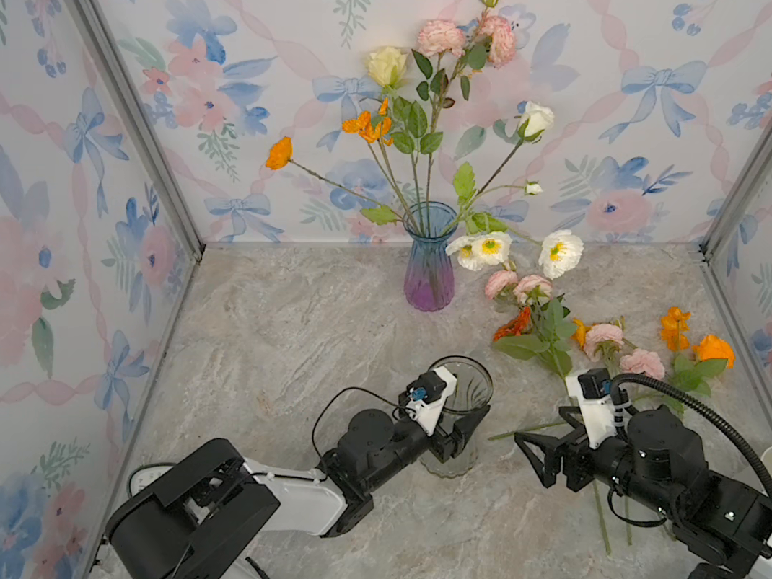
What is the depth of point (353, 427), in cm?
66.2
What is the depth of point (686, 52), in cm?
92.9
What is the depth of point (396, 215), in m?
0.95
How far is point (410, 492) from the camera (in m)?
0.88
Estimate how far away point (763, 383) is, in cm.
106.3
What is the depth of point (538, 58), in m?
0.94
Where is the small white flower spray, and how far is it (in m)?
(488, 239), 0.684 m
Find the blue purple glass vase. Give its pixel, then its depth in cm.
(430, 272), 105.1 cm
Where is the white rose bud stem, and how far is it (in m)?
(535, 119), 0.836 m
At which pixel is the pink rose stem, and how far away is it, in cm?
(444, 51), 85.4 cm
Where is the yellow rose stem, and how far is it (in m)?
(387, 67), 0.892 m
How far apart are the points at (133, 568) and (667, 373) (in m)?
0.89
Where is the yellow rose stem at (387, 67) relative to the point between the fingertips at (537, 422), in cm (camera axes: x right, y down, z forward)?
-21.9, -55.8, 13.6
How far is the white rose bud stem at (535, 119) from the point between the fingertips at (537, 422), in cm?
46.0
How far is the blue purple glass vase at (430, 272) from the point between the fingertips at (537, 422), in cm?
40.0
